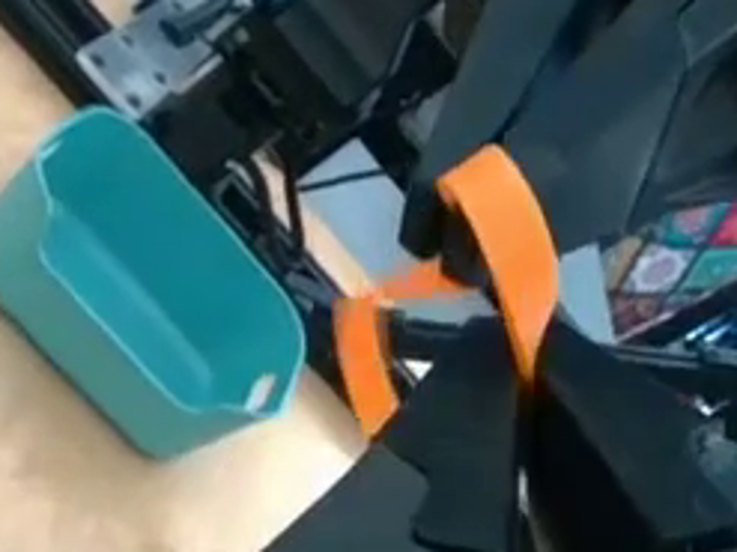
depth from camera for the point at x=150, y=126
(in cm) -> 56.2 centimeters.
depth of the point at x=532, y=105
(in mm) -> 114 millimeters.
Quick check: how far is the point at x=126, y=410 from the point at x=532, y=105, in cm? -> 34.2 centimeters.
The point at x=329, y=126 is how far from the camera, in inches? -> 21.8 inches.
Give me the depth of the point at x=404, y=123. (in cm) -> 93.2 centimeters.
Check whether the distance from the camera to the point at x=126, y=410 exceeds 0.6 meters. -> No.
